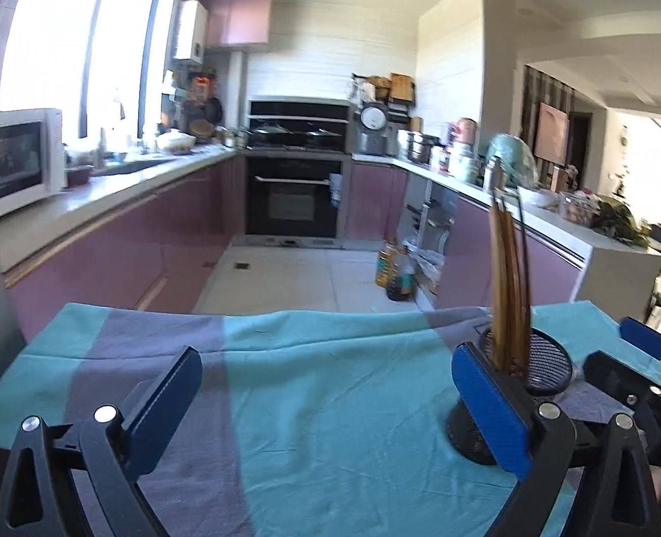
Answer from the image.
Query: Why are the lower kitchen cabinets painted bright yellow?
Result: They aren't yellow; they're purple.
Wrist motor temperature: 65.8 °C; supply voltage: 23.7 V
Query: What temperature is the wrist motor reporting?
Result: 65.8 °C
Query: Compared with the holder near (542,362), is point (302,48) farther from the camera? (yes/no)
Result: Yes.
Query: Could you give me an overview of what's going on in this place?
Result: This is a bright kitchen with glossy cabinets, pale counters and a built-in oven at the back. In the foreground, black robot grippers with blue pads are above a striped cloth, near a black mesh container with long thin sticks in it. Bottles stand on the tiled floor, and the counters hold a microwave, pots and other kitchen items.
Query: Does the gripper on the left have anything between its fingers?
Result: No, the left gripper looks open and empty.
